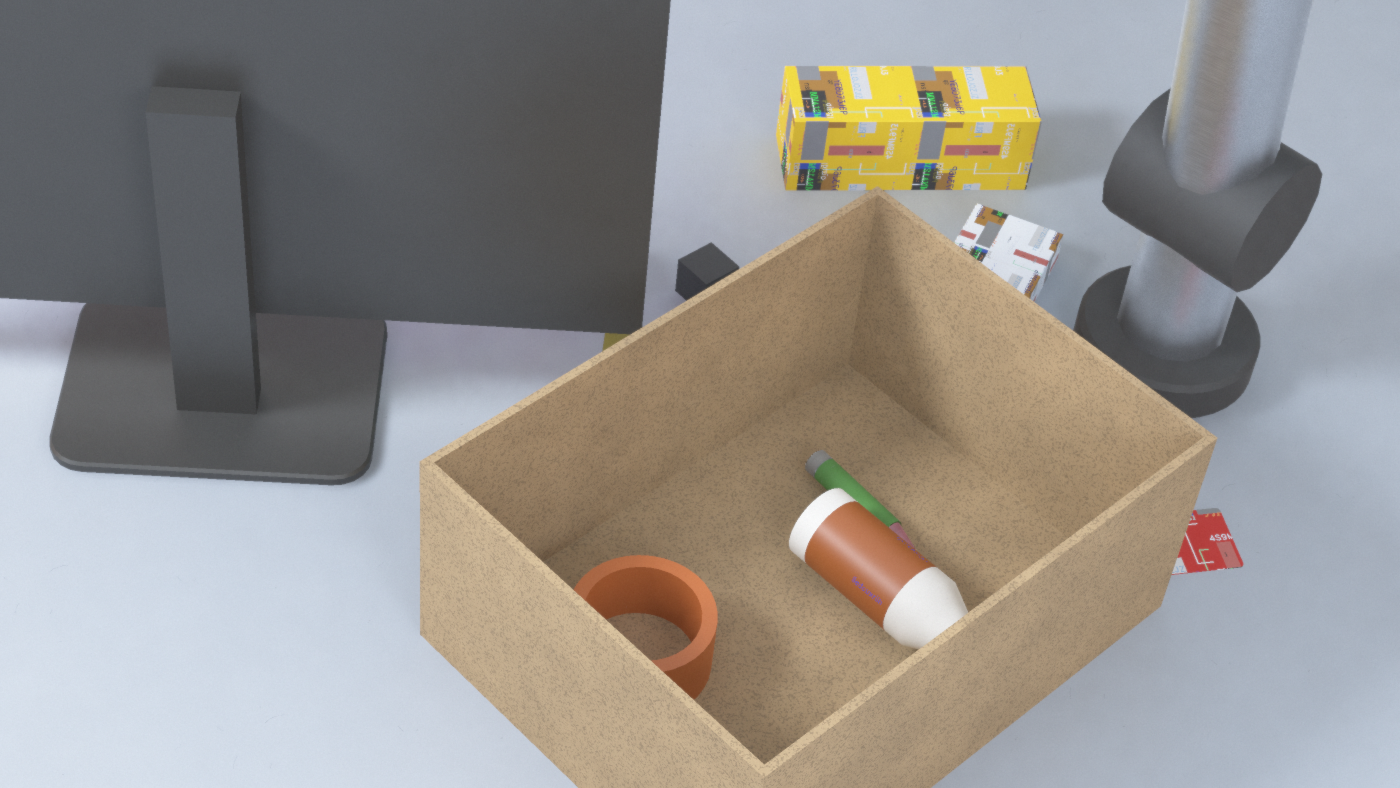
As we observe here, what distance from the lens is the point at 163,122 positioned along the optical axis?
61.62 inches

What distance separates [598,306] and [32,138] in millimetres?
386

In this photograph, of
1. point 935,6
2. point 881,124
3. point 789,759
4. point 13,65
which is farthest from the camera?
point 935,6

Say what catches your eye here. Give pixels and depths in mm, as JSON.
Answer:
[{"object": "box", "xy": [907, 127], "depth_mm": 1939}, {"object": "monitor", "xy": [311, 205], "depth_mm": 1651}]

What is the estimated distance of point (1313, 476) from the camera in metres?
1.810

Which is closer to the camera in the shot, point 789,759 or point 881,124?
point 789,759

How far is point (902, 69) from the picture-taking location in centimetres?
197.6

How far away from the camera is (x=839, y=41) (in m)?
2.109

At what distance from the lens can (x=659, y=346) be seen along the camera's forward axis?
5.371 feet

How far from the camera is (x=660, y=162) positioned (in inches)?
78.24

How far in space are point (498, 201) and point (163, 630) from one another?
353mm

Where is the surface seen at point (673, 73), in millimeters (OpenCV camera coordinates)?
(-22, -262, 2064)

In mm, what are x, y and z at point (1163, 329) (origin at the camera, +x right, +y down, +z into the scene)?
(332, -46, 1811)

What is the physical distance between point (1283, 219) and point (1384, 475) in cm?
21.6

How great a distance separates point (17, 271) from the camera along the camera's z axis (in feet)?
5.562

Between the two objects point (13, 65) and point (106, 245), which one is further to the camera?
point (106, 245)

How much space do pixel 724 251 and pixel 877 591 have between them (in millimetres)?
376

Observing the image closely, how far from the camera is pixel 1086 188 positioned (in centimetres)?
200.6
